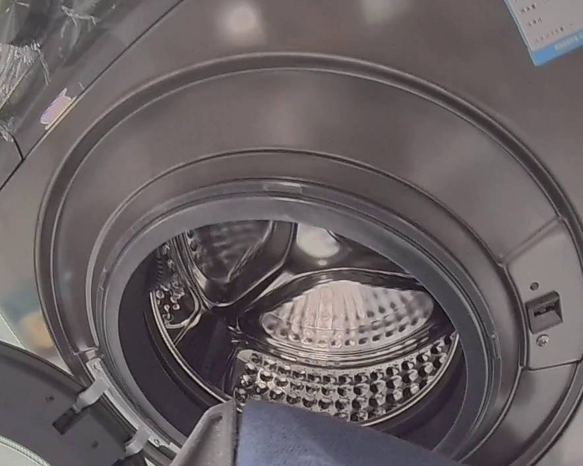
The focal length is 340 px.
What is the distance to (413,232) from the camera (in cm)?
18.6

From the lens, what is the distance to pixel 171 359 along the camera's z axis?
35.7 centimetres

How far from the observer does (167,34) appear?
159 millimetres

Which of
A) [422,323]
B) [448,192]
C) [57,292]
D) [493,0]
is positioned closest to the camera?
[493,0]

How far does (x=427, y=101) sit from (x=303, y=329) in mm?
467

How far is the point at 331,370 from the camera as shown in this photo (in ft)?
1.740

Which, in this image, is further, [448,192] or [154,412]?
[154,412]

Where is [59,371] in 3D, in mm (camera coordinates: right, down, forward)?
(-226, 141, 277)

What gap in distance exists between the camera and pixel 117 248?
230 millimetres

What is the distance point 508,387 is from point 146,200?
27.7 cm

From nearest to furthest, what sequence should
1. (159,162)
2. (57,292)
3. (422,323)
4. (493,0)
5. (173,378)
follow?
(493,0) → (159,162) → (57,292) → (173,378) → (422,323)

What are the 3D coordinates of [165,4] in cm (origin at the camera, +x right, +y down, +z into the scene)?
(-6.2, -12.1, 15.1)

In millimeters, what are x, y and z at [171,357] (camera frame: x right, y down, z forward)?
(-132, 142, 358)

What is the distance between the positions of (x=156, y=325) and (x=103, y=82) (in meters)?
0.263

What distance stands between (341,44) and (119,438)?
39.0 centimetres

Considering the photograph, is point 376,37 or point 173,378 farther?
point 173,378

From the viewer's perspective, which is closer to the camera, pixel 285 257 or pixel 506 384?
pixel 506 384

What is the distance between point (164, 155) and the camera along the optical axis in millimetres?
195

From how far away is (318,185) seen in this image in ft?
0.613

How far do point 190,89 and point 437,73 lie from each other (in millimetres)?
126

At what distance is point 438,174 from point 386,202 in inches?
1.22

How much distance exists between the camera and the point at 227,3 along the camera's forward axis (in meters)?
0.149

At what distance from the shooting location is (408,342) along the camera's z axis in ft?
1.655
